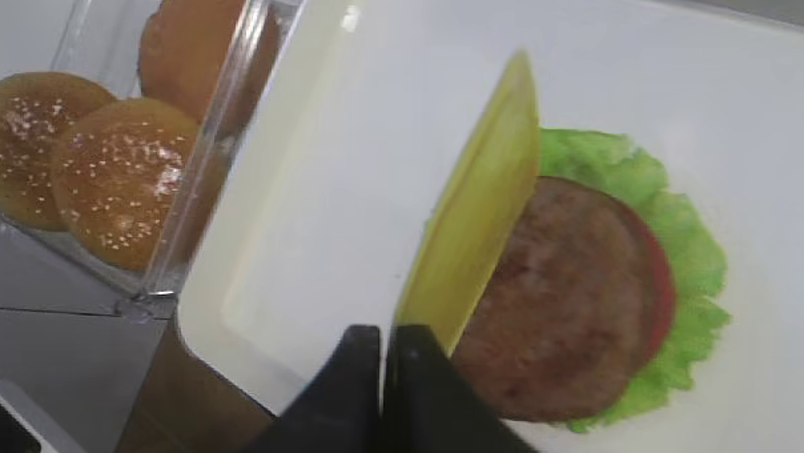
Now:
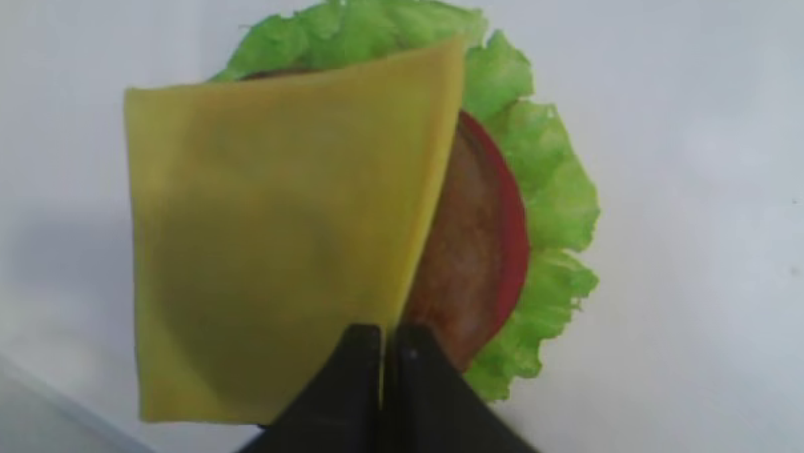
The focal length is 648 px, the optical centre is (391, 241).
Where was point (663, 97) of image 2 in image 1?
[777, 184]
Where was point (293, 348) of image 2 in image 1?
[507, 358]
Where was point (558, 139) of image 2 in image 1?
[690, 218]
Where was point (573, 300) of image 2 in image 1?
[711, 331]
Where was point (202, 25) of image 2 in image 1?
[433, 159]
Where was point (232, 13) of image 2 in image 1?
[453, 150]
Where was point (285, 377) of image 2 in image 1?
[502, 378]
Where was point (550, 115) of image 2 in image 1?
[682, 201]
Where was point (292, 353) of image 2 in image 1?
[506, 362]
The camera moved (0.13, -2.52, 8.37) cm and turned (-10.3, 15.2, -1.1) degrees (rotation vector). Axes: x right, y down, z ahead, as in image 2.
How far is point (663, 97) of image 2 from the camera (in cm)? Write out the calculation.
Match in image 1: (777, 184)
Lens distortion: small
With the camera's turn undone = (777, 184) rotated by (10.3, -15.2, 1.1) degrees = (581, 81)
Disparity in x = 581 − 663 = -82 px
Pixels from centre = 581 − 391 = 190 px
Depth = (focal length × move right − pixels from centre × move ahead) / disparity = (648 × 0.13 − 190 × 8.37) / (-82) = (84.24 − 1590.3) / (-82) = -1506.06 / (-82) = 18.4 cm
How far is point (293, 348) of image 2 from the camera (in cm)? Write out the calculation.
Match in image 1: (507, 358)
Lens distortion: small
With the camera's turn undone = (507, 358) rotated by (10.3, -15.2, 1.1) degrees = (332, 239)
Disparity in y = 239 − 348 = -109 px
Pixels from centre = 239 − 241 = -2 px
Depth = (focal length × move down − pixels from centre × move ahead) / disparity = (648 × (-2.52) − (-2) × 8.37) / (-109) = (-1632.96 − (-16.74)) / (-109) = -1616.22 / (-109) = 14.8 cm
